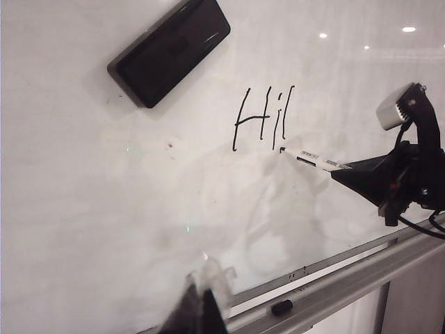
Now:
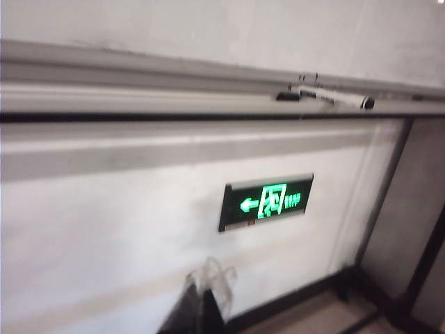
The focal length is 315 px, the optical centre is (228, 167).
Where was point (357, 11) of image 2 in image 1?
[332, 208]
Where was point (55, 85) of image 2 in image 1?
out of view
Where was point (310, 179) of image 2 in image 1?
hidden
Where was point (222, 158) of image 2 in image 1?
hidden
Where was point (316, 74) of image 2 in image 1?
[303, 267]
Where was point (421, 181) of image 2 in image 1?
[421, 276]
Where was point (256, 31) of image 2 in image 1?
[248, 263]
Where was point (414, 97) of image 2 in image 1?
[396, 239]
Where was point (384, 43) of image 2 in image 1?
[360, 216]
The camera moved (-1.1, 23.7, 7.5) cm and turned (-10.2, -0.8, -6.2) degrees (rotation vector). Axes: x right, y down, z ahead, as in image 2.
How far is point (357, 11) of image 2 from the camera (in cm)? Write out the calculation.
Match in image 1: (332, 208)
Lens distortion: small
Corrected for the turn = (332, 208) rotated by (10.2, 0.8, 6.2) degrees = (334, 163)
Shift in y = 163 - 11 = 152 px
Pixels from centre = 163 - 167 = -4 px
Depth = (focal length · move down - pixels from centre · move ahead) / shift = (315 · 23.7 - (-4) · 7.5) / 152 = (7465.5 - (-30)) / 152 = 7495.5 / 152 = 49.3 cm
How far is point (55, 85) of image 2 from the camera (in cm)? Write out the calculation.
Match in image 1: out of view, so can't triangulate
Estimated depth ≈ 30.4 cm
